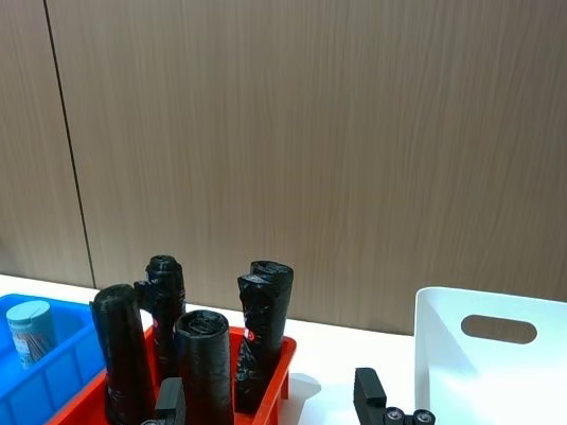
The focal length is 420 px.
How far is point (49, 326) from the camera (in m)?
0.525
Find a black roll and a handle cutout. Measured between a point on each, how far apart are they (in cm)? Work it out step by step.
Black roll: at (130, 402), depth: about 39.7 cm
Handle cutout: at (477, 325), depth: about 57.3 cm
Offset in the image plane: about 42.6 cm
Depth offset = 57.3 - 39.7 = 17.6 cm
Total distance = sqrt(offset in the image plane^2 + depth offset^2) = sqrt(42.6^2 + 17.6^2) = 46.1 cm
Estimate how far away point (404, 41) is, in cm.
48.4
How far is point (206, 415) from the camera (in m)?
0.340
